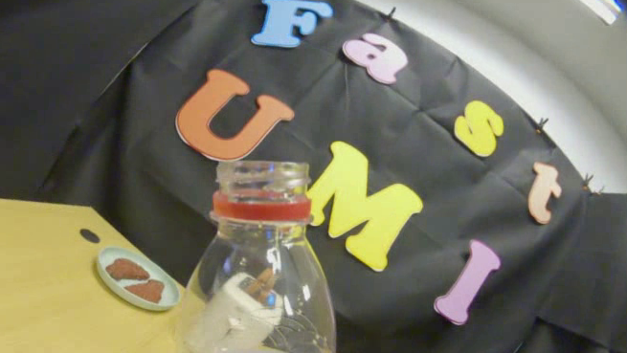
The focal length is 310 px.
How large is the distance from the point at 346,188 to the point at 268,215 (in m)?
0.823

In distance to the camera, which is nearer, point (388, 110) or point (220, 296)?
point (220, 296)

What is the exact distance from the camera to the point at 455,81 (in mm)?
1106

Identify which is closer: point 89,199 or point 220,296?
point 220,296

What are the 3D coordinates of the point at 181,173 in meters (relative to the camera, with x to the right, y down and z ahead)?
(-0.376, -0.020, 0.853)

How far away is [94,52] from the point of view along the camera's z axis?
74.8cm

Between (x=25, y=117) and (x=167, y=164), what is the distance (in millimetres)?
498

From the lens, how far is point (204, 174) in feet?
2.873

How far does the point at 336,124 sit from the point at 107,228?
0.767 m

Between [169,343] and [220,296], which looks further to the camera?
[169,343]

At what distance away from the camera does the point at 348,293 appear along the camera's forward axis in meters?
0.806

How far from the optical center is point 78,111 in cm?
79.9

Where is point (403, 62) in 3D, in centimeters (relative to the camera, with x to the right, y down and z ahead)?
(35.6, -50.8, 110.0)

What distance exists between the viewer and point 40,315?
26.2 cm

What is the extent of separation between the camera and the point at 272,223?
3.51 inches

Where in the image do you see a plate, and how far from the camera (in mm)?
(137, 279), 535 mm

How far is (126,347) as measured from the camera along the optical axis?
0.332m

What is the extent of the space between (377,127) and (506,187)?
0.533 m
